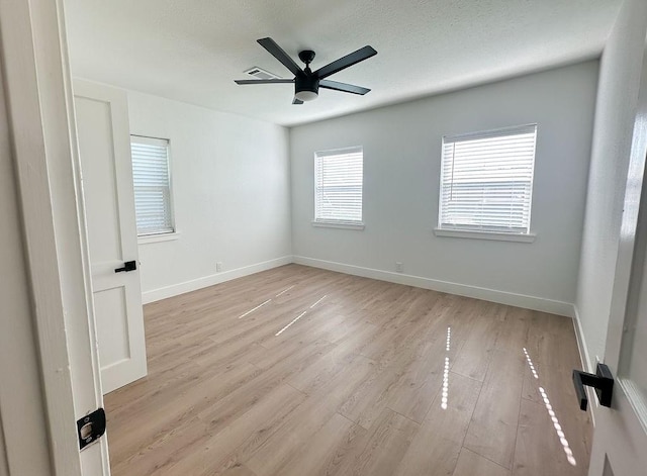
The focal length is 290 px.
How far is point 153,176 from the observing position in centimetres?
376

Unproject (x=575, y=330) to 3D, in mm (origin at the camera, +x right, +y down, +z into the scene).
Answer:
(2415, 890, 2791)

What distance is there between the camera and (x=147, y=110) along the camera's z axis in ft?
11.8

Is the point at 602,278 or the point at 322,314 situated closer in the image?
the point at 602,278

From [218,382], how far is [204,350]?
525 millimetres

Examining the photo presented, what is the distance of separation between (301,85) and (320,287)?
272 centimetres

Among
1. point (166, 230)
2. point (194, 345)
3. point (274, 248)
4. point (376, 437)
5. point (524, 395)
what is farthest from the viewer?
point (274, 248)

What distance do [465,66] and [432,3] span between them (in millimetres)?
1167

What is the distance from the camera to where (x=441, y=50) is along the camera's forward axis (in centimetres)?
260

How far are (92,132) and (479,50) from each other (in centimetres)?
315

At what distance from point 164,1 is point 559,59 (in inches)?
135

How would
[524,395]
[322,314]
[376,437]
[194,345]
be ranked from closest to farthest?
[376,437], [524,395], [194,345], [322,314]

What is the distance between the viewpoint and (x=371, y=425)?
5.67 feet

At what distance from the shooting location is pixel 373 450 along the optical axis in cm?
157

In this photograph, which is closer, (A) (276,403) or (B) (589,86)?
(A) (276,403)

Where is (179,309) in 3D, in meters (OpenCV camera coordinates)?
(-1.72, 0.86, 3.49)

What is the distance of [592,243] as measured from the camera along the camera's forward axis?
2361mm

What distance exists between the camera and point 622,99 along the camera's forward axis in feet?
5.88

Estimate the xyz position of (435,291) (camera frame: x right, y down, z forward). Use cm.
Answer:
(153, 73, 400)

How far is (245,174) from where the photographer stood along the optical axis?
4797 millimetres

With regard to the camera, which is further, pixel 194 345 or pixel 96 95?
pixel 194 345

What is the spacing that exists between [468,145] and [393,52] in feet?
5.41

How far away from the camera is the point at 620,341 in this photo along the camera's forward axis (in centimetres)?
64
